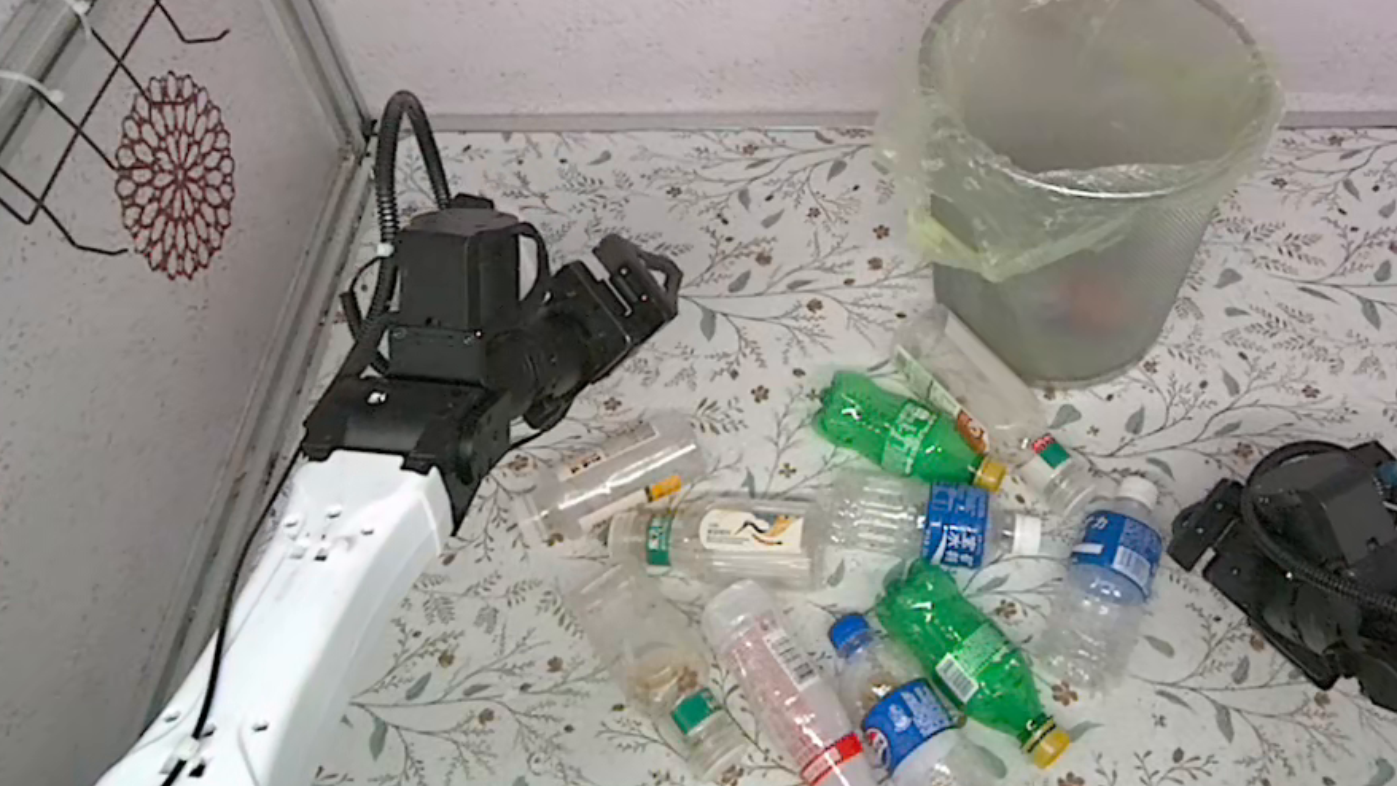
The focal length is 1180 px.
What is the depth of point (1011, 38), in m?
0.967
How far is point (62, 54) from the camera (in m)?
0.783
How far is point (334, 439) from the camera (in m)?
0.557
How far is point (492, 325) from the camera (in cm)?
63.7
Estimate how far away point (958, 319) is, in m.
1.012
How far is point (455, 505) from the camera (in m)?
0.576
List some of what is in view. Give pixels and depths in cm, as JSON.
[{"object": "clear bottle red cap", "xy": [780, 659], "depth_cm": 82.7}, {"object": "silver mesh waste bin", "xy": [1081, 163], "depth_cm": 81.2}, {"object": "green plastic bin liner", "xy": [1007, 155], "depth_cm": 82.0}]
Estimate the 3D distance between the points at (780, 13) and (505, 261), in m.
0.600
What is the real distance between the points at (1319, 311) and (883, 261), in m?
0.405
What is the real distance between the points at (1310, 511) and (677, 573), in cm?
48.8
